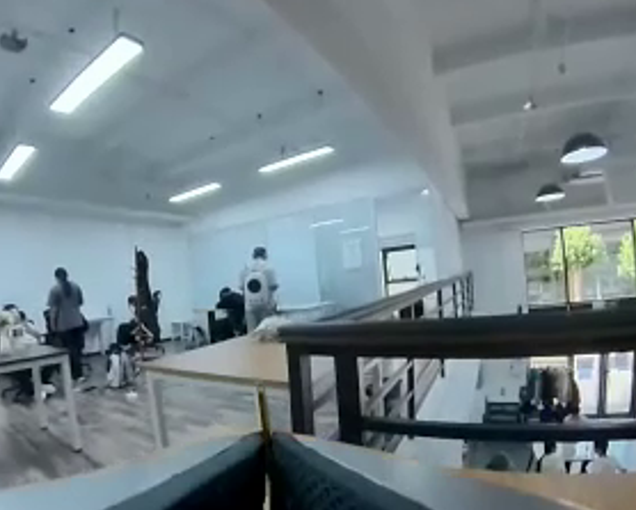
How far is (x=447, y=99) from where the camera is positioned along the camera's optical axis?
15.807ft

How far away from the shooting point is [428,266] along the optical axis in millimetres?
5567

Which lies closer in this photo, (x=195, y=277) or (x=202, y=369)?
(x=202, y=369)

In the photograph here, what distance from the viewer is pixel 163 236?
251.45 inches

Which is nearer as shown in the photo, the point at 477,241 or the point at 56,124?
the point at 56,124

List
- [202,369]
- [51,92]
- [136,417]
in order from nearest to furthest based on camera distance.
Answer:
[202,369]
[136,417]
[51,92]

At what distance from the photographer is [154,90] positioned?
3.90 metres

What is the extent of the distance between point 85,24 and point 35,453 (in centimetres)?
376.7

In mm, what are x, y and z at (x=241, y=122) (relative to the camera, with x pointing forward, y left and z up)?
(5194, 1178, 2116)

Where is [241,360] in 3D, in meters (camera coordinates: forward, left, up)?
(1.619, 0.371, -0.520)

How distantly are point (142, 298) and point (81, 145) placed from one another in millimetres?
3077

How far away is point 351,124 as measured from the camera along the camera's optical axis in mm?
5564

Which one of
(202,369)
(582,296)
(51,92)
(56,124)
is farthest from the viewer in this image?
(582,296)

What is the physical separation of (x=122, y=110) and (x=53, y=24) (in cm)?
186.9

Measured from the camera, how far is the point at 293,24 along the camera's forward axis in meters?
1.27

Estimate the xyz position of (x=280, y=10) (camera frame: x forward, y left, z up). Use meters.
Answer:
(1.180, 0.123, 0.949)

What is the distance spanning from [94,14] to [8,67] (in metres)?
1.30

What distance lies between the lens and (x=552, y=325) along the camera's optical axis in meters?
0.58

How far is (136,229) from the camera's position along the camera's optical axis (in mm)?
6021

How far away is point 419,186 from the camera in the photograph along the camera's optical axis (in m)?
5.55

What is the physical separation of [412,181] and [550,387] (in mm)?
4739

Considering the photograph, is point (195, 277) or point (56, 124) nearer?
point (56, 124)

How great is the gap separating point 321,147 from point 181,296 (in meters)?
4.00
